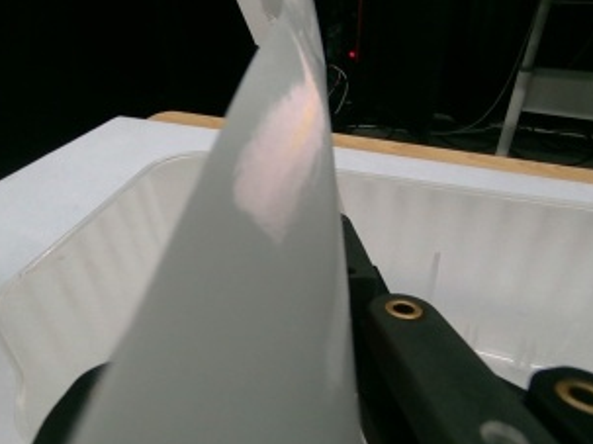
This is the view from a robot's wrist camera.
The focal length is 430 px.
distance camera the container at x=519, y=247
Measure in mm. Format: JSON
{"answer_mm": 187}
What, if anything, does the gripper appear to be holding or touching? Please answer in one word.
Sheet
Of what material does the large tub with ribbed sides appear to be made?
The tub appears to be made of translucent plastic.
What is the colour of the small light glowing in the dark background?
Bright red
